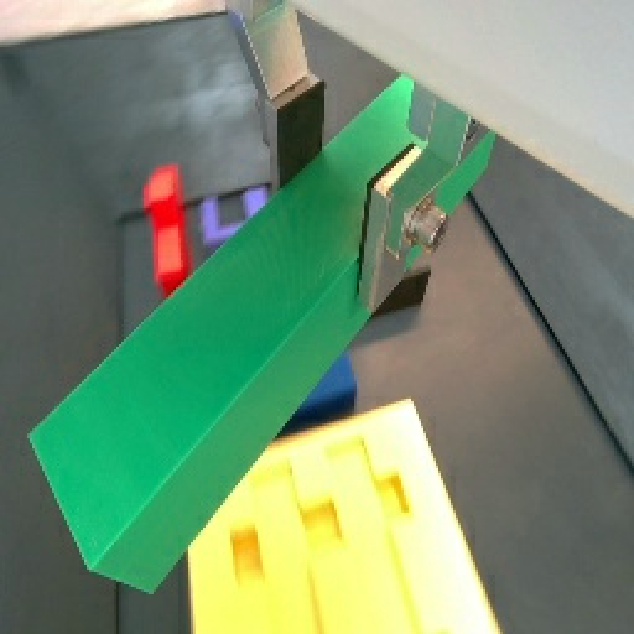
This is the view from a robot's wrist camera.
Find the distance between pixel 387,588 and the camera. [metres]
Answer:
0.325 m
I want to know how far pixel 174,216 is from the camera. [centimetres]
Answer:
48.3 cm
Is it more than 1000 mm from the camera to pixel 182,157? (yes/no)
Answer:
no
